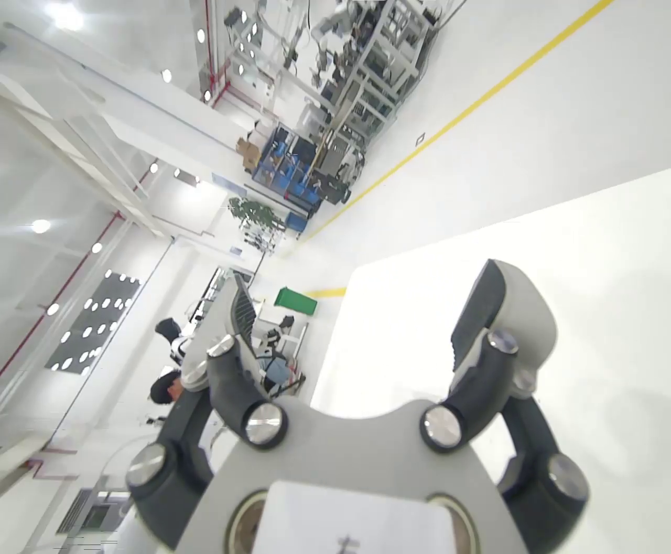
- measured depth of point (288, 219): 5.85 metres
- point (377, 78) camera range: 3.45 metres
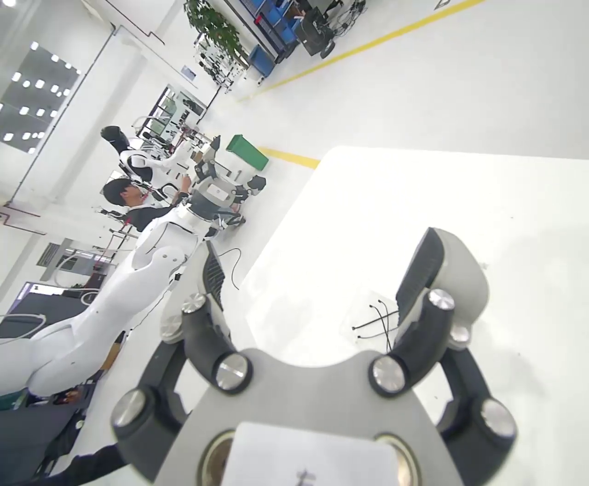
- measured depth of point (168, 46): 5.91 metres
- point (255, 274) camera range: 0.65 metres
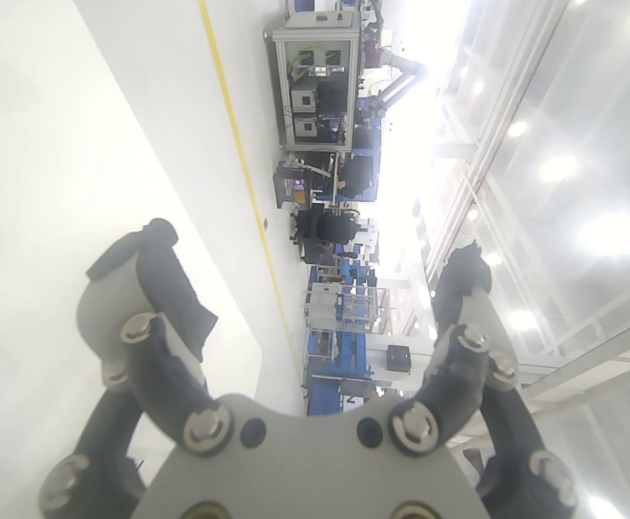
- measured depth of point (2, 205): 0.21 metres
- point (204, 155) camera range: 1.71 metres
